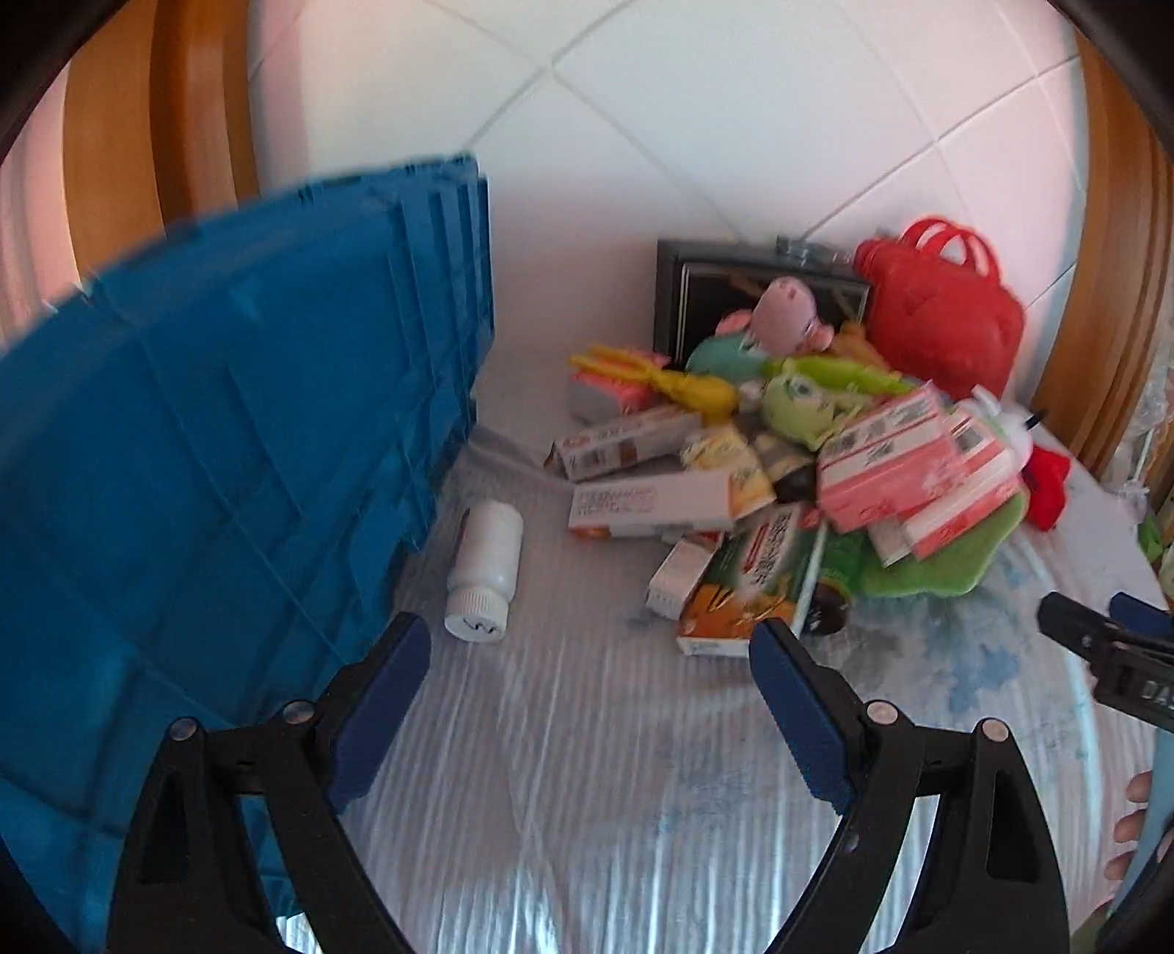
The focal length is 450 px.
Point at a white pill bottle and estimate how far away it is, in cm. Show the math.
Pixel: (483, 572)
Opposite edges: (453, 564), (517, 579)
Span in pixels = sqrt((517 - 453)^2 + (579 - 564)^2) = 66 px
Real span ≈ 4.6 cm
Distance = focal length * real span / span in pixels = 450 * 4.6 / 66 = 31.4 cm
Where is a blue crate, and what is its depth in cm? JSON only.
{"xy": [221, 476], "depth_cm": 10.9}
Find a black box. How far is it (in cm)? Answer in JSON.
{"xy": [683, 293], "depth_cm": 47.5}
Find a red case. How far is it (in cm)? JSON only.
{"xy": [945, 309], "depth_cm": 41.8}
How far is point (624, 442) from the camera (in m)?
0.42
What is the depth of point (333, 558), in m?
0.18
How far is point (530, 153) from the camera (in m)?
0.46
